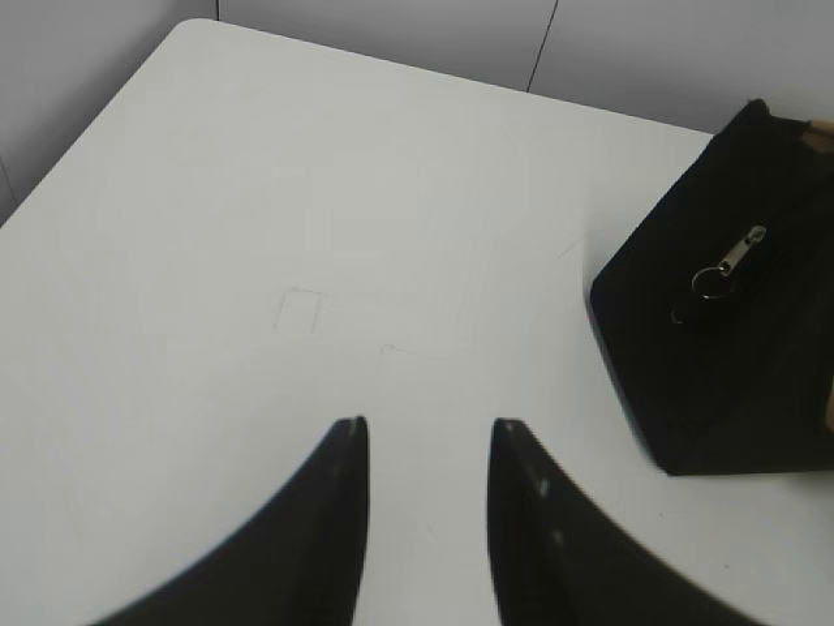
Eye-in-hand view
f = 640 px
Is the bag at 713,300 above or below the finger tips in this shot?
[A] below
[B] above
B
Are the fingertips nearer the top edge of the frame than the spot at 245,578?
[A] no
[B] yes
B
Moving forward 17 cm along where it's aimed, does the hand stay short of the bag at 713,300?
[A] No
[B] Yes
B
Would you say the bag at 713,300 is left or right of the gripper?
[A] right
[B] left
A
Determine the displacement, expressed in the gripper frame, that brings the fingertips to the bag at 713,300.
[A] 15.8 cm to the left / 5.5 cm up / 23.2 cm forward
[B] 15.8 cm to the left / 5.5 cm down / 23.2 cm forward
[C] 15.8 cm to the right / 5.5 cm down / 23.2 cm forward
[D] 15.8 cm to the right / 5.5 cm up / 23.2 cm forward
C
